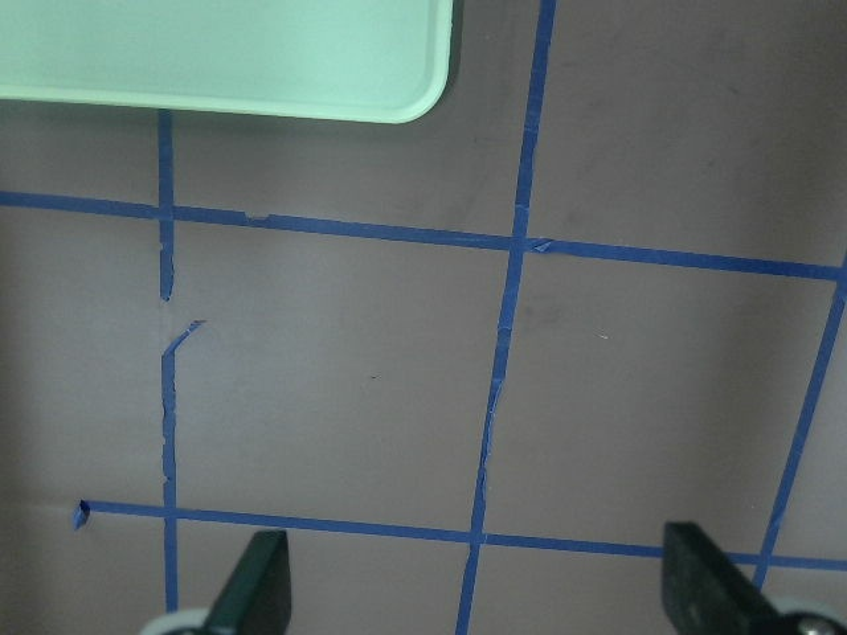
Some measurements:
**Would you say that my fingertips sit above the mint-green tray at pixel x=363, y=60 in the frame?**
no

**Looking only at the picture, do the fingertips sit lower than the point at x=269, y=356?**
yes

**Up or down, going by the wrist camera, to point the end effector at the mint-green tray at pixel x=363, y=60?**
up

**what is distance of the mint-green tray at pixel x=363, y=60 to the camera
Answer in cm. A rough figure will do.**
39 centimetres

